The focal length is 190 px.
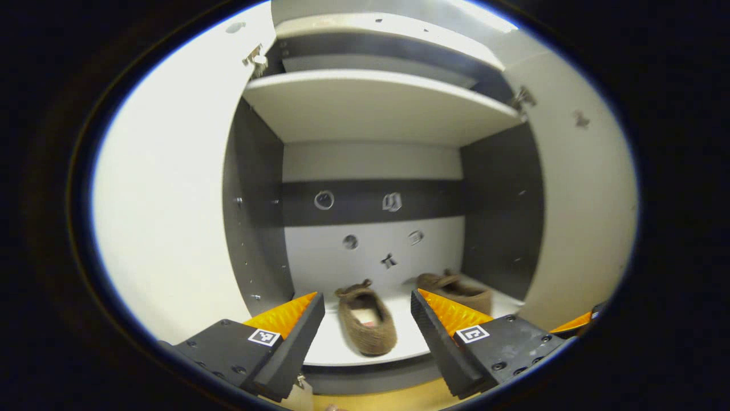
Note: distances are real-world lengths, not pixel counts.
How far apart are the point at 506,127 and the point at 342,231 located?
0.481 m

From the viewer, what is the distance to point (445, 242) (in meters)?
0.473

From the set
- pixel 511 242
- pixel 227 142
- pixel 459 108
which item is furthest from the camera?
pixel 511 242

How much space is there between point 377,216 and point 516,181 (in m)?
0.342

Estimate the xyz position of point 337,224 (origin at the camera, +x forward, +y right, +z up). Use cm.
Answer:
(42.7, -6.2, -4.2)

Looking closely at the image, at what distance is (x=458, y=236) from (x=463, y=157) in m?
0.266

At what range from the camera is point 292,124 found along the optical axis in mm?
310

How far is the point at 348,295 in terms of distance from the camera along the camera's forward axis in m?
0.333

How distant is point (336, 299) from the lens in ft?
1.315

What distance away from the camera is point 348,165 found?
427mm

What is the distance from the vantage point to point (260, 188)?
274 millimetres

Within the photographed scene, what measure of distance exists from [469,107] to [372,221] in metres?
0.356

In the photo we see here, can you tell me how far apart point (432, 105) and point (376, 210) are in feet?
0.964

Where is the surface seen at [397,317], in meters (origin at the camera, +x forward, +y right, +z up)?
(0.316, 0.071, -0.260)

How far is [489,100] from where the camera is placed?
0.701 ft

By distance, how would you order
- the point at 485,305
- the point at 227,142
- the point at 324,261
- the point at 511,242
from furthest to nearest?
the point at 324,261, the point at 511,242, the point at 485,305, the point at 227,142

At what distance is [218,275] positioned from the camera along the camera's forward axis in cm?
12.3

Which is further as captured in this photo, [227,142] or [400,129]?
[400,129]

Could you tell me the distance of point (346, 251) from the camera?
43.2 cm

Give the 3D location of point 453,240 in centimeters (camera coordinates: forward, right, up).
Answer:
(47.7, 25.8, -10.6)

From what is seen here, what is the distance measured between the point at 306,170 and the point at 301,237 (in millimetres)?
180

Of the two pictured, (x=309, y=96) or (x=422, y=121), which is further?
(x=422, y=121)

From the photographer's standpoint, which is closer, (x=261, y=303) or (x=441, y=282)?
(x=261, y=303)
